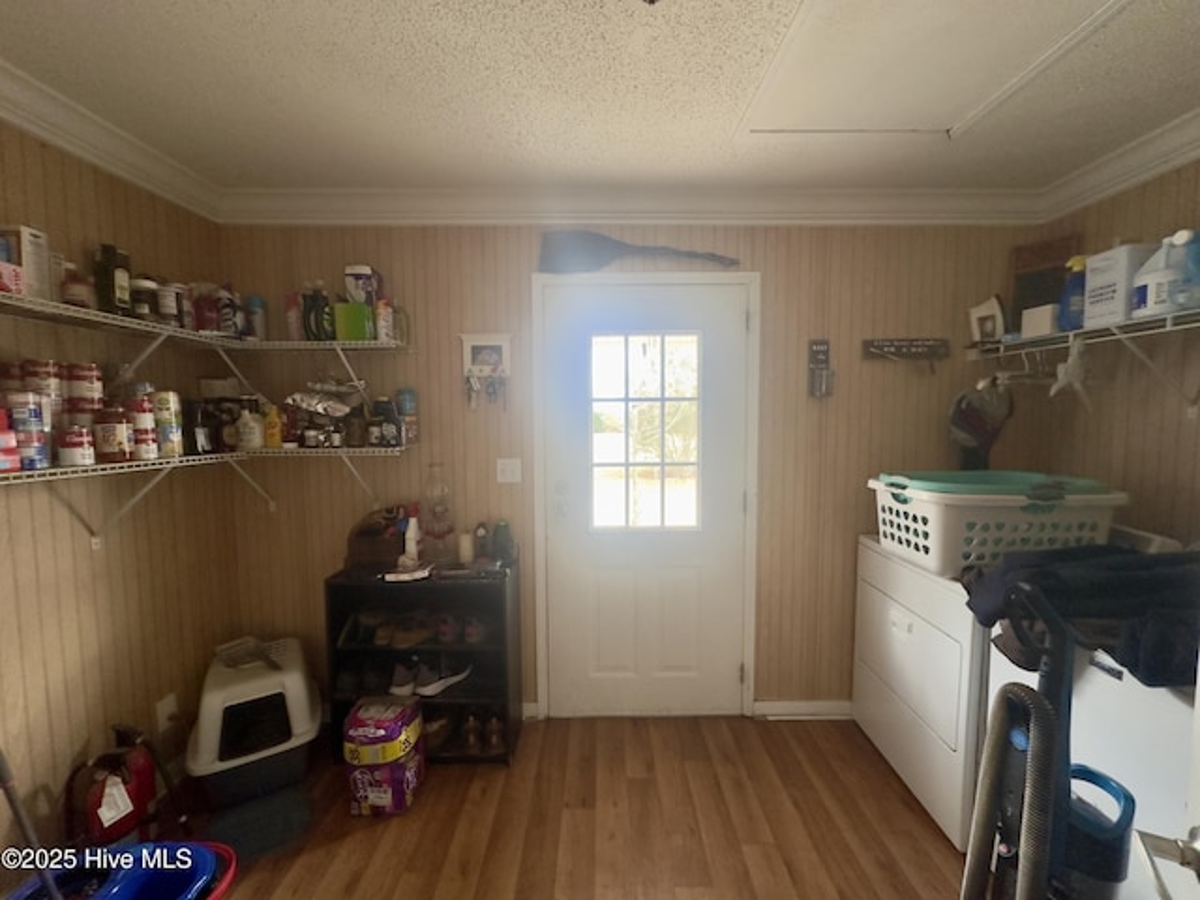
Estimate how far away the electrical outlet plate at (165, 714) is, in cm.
191.8
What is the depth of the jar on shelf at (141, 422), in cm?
154.1
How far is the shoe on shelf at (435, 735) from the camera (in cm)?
208.2
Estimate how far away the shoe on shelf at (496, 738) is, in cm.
204.7
